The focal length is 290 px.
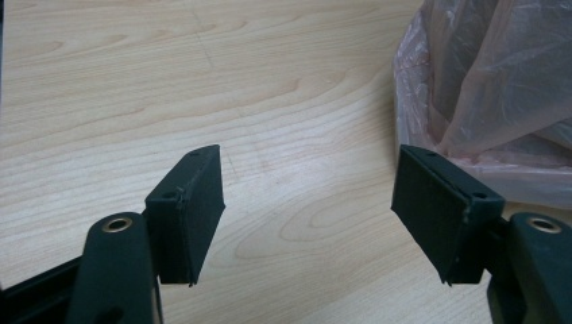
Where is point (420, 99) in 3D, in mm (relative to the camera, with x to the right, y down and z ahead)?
(101, -47, 220)

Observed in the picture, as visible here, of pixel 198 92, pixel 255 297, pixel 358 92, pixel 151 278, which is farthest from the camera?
pixel 358 92

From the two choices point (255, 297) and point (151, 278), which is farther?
point (255, 297)

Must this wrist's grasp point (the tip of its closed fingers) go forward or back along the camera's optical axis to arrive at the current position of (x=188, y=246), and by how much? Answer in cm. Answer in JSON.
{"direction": "back", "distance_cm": 3.6}

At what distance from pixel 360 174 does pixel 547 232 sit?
15.7 centimetres

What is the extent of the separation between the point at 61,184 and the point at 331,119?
7.67 inches

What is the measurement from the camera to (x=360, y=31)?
0.331 m

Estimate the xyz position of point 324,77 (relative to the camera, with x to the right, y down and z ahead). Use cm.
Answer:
(3.6, -7.9, 27.5)

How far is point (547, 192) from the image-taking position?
181 millimetres

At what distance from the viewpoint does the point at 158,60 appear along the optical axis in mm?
252

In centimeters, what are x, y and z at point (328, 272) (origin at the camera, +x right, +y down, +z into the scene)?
(2.5, 6.6, 17.5)

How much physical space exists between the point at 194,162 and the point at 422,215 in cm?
7.3

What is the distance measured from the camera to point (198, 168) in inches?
3.49

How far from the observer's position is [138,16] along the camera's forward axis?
11.08 inches

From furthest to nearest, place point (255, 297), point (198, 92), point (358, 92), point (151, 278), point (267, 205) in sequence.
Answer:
point (358, 92)
point (198, 92)
point (267, 205)
point (255, 297)
point (151, 278)

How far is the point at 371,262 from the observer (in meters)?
0.183

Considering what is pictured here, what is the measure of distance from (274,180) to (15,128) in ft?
0.579

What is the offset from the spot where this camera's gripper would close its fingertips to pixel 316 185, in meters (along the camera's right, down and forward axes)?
(0.011, 0.015, 0.096)

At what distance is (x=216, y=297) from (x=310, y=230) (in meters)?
0.068

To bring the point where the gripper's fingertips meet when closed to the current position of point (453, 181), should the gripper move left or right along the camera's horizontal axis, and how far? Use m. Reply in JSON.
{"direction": "right", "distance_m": 0.036}

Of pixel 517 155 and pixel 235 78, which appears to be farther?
pixel 235 78

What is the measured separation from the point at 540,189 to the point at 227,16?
0.304 meters

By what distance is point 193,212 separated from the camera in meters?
0.079

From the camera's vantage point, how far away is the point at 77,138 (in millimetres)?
198

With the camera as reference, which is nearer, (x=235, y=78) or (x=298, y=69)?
(x=235, y=78)

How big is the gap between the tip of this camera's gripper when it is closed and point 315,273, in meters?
0.089

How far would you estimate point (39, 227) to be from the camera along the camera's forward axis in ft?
0.535
